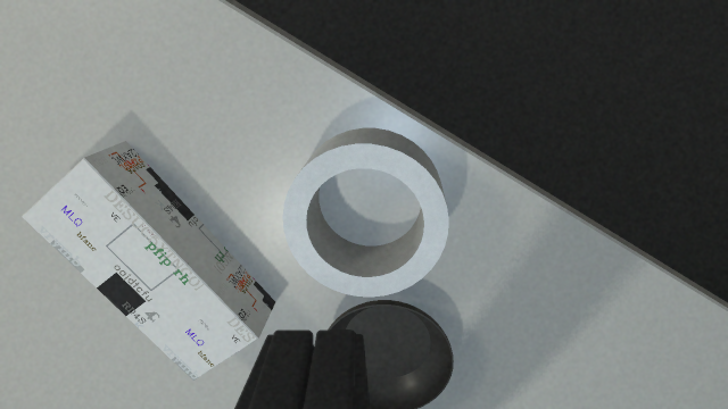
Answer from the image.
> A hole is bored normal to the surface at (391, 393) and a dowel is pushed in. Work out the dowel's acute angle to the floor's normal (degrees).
52
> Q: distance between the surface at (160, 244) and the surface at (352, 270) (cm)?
13
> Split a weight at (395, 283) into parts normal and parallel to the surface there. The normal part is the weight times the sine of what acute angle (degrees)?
90
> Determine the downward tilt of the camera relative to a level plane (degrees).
69
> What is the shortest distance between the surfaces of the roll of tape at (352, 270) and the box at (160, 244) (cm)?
6
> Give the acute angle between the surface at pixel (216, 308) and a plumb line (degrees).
90
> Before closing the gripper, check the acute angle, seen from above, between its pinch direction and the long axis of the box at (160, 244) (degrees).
53
